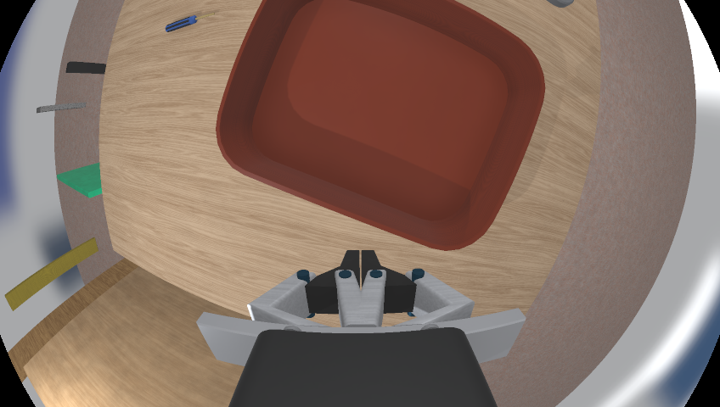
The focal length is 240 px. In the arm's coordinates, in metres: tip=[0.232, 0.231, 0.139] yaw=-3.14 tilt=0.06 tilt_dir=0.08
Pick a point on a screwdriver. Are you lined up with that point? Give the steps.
Screwdriver: pixel (184, 22)
Where the gripper would land: (368, 177)
Error right in the picture ~ -0.286 m
Error up in the picture ~ 0.267 m
Picture right, in the arm's axes = (cos(yaw), sin(yaw)) = (cos(-3.14), sin(-3.14)) = (-1.000, -0.002)
Picture up, in the arm's axes = (-sin(yaw), cos(yaw)) = (0.002, -1.000)
Move = error right * picture right + error up * picture up = -0.286 * (-1.000, -0.002) + 0.267 * (0.002, -1.000) = (0.287, -0.266) m
Target = tip + move = (0.232, 0.231) + (0.287, -0.266) = (0.519, -0.035) m
Distance to move = sqrt(0.287**2 + (-0.266)**2) = 0.391 m
Lined up (within 0.02 m)? 0.391 >= 0.02, so no
